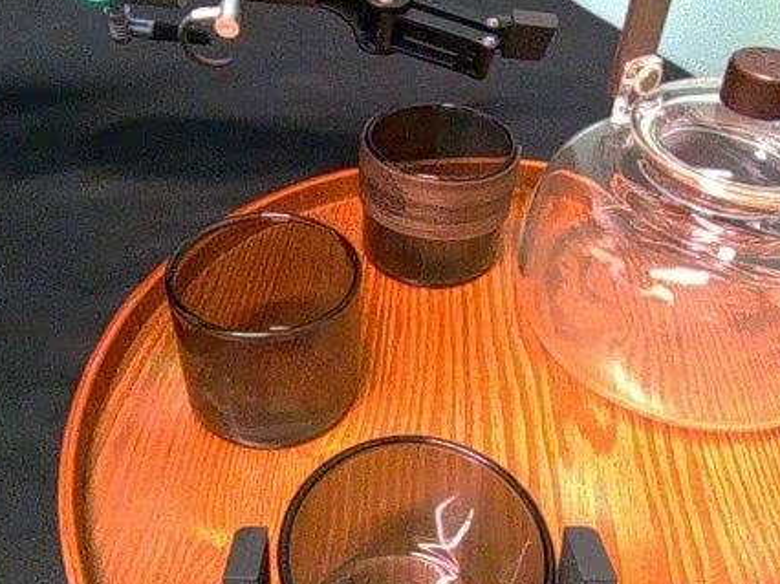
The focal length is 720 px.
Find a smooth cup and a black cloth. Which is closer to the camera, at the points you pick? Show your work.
Smooth cup: pixel (262, 286), depth ≈ 28.8 cm
Black cloth: pixel (6, 165), depth ≈ 40.1 cm
Comparison: 28.8 < 40.1
Closer to the camera: smooth cup
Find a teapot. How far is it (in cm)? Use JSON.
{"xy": [718, 271], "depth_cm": 23.5}
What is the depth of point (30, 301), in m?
0.320
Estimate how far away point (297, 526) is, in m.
0.180
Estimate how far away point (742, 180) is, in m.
0.237
